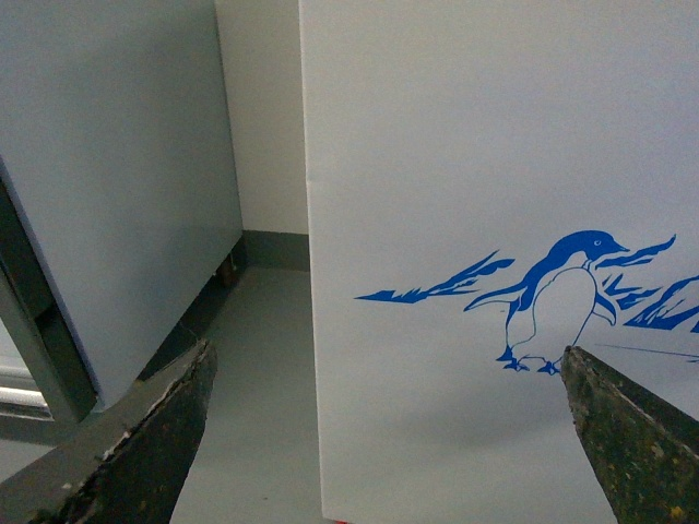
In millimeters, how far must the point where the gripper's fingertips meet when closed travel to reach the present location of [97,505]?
61

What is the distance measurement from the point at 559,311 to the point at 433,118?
175 mm

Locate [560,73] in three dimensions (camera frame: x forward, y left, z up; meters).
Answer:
(0.242, -0.119, 0.109)

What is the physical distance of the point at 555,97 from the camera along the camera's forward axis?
250 mm

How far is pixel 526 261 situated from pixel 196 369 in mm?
271

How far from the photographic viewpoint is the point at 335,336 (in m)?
0.376

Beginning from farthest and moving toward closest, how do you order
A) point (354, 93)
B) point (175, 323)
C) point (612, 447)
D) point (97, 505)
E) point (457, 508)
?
point (175, 323)
point (457, 508)
point (354, 93)
point (612, 447)
point (97, 505)

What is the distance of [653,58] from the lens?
232 mm

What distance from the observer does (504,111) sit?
25.8cm

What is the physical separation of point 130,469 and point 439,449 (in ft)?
1.349

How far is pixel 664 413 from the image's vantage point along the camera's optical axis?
0.249 feet

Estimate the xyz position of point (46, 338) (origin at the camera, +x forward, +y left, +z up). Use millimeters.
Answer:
(498, 349, -82)

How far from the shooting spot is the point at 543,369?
0.359m

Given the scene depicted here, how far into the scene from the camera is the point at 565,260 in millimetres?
302

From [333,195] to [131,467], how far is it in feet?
0.828

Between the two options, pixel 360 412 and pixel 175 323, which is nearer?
pixel 360 412

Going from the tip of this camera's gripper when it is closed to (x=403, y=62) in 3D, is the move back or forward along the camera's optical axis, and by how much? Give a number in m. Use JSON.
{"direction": "forward", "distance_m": 0.149}

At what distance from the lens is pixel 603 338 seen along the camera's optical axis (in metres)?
0.335

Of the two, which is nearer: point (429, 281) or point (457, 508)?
point (429, 281)

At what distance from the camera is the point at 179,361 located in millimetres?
86

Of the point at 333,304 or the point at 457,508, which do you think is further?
the point at 457,508

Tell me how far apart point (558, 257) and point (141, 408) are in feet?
0.962

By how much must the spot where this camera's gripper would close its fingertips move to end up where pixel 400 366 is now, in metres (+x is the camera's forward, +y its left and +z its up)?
(0.279, -0.036, -0.064)

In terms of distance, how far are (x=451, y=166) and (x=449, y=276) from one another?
8.4 cm

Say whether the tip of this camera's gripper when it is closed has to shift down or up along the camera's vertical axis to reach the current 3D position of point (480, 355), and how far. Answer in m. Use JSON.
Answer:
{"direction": "down", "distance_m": 0.051}

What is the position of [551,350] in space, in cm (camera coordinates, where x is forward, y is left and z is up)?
(34.8, -16.2, -6.6)

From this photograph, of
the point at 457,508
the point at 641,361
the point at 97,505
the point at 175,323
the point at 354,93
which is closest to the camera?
the point at 97,505
